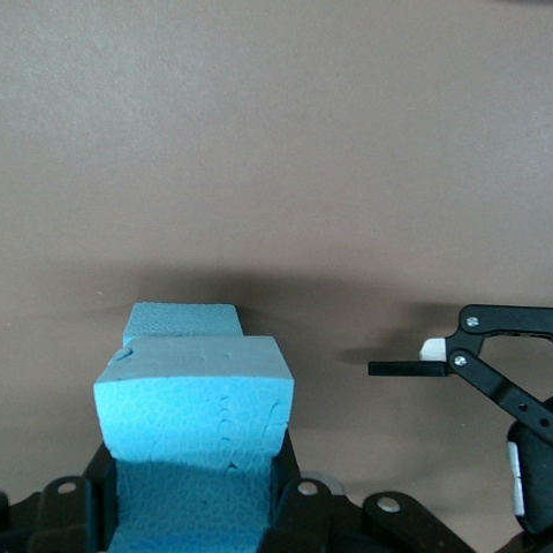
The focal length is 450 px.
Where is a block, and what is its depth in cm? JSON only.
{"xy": [152, 319], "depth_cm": 22.6}
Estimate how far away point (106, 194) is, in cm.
24.8
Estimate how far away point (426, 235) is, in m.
0.270
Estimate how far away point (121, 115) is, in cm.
23.9
